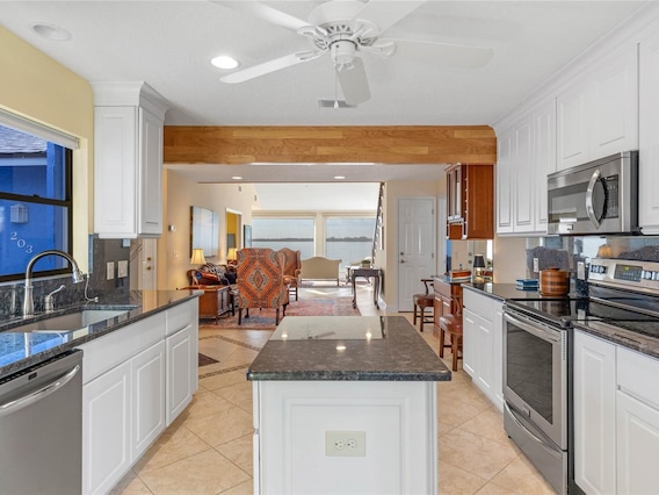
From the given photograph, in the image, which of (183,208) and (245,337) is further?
(183,208)

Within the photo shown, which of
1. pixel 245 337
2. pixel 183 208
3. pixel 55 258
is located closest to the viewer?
pixel 55 258

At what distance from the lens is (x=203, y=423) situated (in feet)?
9.23

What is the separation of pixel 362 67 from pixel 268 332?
14.1 feet

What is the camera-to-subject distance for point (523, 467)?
2293 mm

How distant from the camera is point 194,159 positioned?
381 cm

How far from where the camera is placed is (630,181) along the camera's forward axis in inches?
80.3

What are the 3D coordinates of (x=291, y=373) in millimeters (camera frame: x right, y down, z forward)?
(-123, 409, 1318)

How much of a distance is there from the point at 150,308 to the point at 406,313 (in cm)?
528

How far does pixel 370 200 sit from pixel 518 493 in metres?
10.0

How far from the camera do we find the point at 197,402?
3156mm

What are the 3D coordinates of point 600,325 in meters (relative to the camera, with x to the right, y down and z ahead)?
(1.20, 0.35, 1.82)

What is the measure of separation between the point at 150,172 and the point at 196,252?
3.94 metres

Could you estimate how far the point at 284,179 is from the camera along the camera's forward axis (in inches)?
234

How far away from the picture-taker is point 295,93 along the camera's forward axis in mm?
2989

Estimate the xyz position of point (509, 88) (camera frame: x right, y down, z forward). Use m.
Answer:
(1.30, -1.14, 2.94)

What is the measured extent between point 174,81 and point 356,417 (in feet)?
8.23

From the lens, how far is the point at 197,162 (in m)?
3.84

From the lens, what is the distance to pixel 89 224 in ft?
9.13

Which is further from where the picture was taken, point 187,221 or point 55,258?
point 187,221

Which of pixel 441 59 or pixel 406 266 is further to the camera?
pixel 406 266

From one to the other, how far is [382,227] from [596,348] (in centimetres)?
599

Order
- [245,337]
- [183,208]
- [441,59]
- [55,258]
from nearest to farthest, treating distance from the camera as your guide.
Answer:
[441,59] < [55,258] < [245,337] < [183,208]
